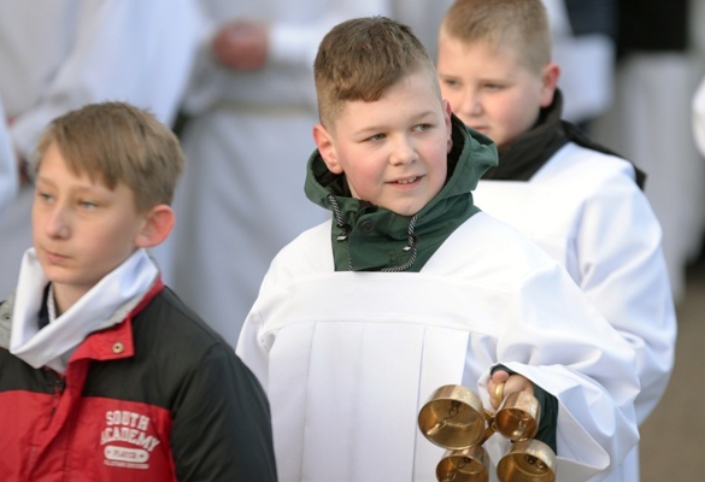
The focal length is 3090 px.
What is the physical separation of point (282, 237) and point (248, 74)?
721 millimetres

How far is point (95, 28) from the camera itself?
10732mm

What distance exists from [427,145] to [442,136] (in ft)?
0.23

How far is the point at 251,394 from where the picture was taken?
18.4 ft

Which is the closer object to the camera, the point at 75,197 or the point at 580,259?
the point at 75,197

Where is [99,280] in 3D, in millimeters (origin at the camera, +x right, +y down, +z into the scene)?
(-478, 74, 5839)

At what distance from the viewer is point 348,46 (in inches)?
237

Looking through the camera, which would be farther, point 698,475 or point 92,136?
point 698,475

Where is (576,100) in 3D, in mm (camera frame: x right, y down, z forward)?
(1097, -687, 15150)

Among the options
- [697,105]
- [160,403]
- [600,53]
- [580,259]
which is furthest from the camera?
[600,53]

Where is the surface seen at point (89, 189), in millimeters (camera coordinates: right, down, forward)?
(-487, -95, 5741)

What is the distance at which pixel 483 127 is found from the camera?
7.46 meters

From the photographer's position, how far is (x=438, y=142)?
19.5ft

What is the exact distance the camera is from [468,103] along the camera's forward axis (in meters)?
7.42

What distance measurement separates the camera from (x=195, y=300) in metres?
13.0

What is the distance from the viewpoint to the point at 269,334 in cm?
646

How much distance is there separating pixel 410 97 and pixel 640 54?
11144mm

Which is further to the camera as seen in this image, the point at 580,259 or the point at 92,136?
the point at 580,259

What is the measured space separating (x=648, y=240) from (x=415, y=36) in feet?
4.75

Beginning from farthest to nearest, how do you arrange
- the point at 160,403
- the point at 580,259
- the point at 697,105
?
the point at 697,105 → the point at 580,259 → the point at 160,403

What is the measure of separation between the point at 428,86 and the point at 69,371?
3.06ft

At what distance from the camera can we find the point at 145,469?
5.60 meters

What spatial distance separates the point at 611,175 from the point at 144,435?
222cm
